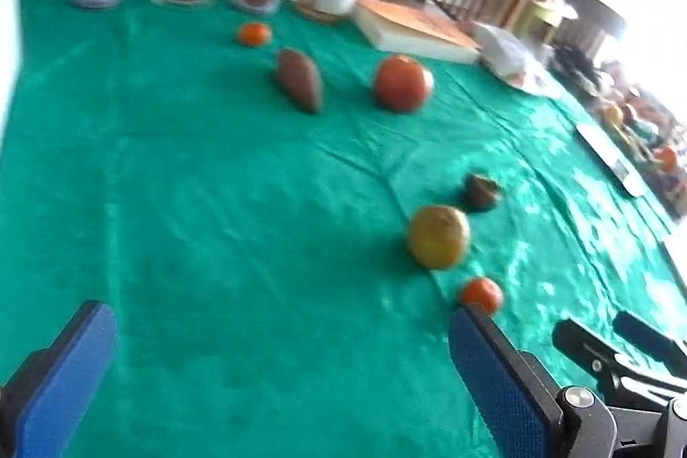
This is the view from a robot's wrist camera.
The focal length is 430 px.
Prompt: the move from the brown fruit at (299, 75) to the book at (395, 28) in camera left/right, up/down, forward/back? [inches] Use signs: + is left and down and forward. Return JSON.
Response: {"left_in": -5.9, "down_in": -4.8, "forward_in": 6.7}

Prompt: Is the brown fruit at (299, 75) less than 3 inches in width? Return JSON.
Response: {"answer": true}

